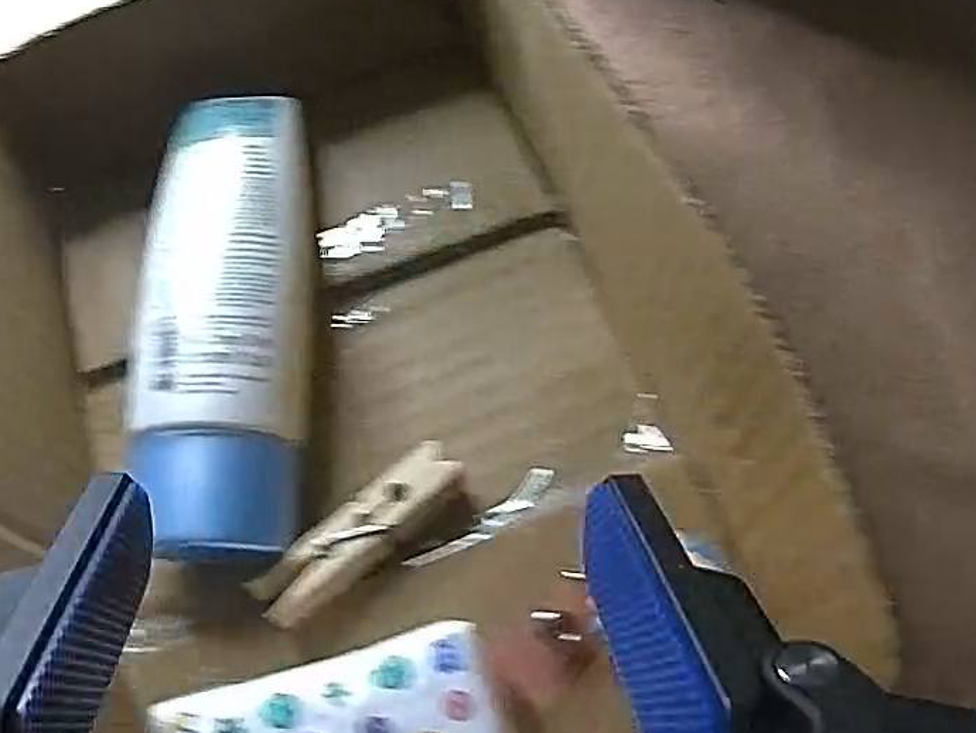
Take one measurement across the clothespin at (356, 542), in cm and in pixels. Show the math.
True size ≈ 6.0 cm
Edge pixels: (266, 613), (459, 463)
Apparent size = √((459 - 266)² + (613 - 463)²) = 244 px
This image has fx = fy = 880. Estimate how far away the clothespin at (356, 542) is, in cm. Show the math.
Depth = focal length × true size / apparent size = 880 × 6.0 / 244 = 21.6 cm
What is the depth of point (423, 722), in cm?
16.1
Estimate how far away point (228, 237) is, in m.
0.239
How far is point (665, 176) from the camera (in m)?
0.191
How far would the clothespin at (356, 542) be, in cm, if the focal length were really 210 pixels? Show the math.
Depth = focal length × true size / apparent size = 210 × 6.0 / 244 = 5.2 cm
